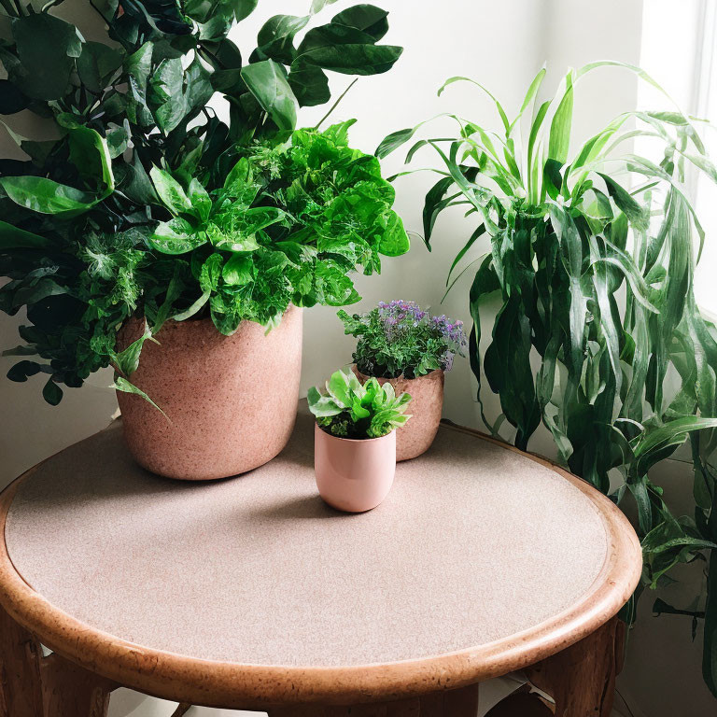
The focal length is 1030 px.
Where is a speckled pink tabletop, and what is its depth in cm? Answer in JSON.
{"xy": [304, 554], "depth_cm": 124.1}
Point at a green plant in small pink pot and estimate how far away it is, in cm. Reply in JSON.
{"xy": [407, 361], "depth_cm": 146.1}
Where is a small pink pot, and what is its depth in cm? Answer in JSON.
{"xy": [417, 411], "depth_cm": 146.6}
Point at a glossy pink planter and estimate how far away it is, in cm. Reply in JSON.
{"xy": [212, 396], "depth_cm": 131.3}
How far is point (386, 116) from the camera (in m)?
1.701
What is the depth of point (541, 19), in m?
1.759
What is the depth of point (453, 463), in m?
1.490
